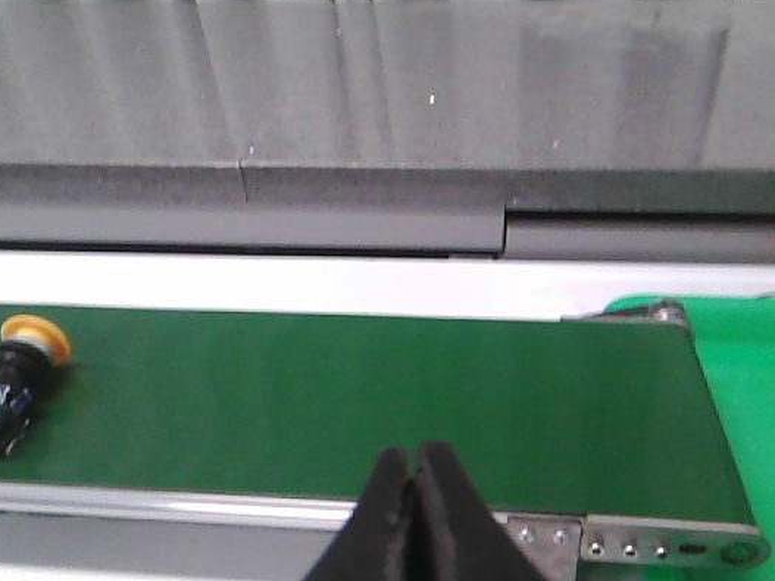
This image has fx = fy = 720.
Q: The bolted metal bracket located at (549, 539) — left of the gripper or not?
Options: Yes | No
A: No
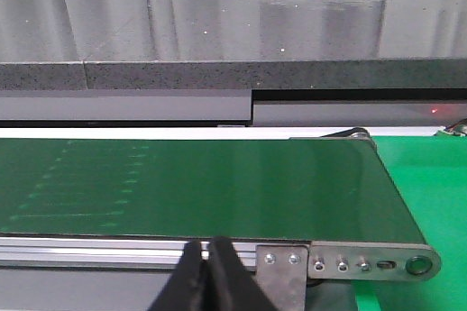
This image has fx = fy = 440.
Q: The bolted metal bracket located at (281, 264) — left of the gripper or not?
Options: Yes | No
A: No
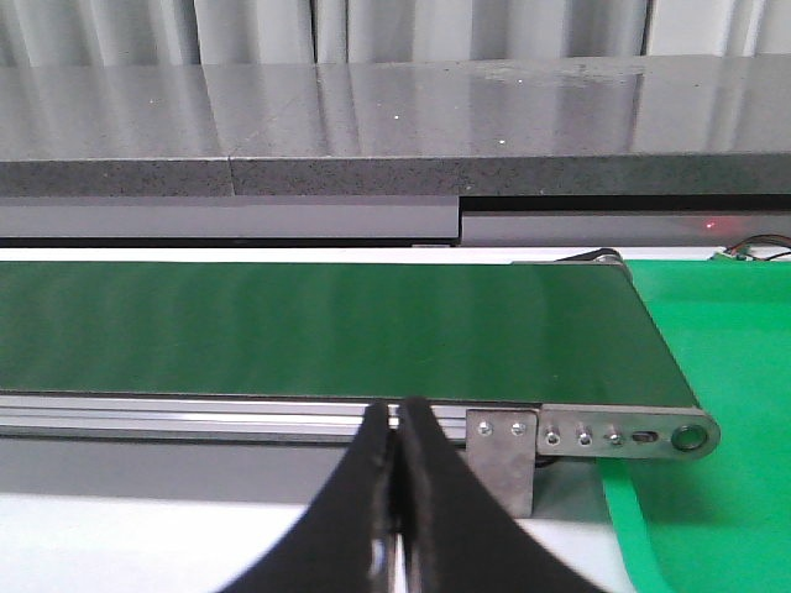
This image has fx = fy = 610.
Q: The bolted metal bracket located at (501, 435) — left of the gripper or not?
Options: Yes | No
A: No
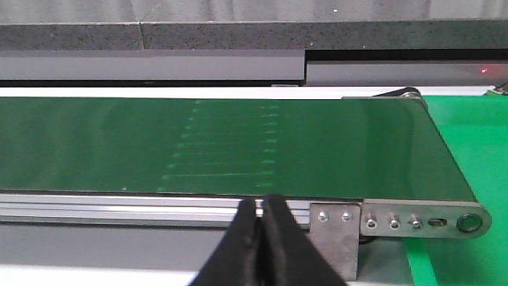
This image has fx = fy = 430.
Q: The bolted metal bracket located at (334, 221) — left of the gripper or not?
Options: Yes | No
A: No
